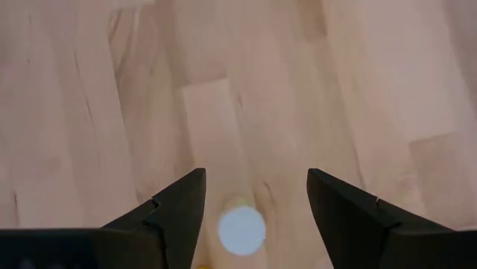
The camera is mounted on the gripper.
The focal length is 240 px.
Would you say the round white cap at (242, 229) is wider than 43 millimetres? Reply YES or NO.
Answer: NO
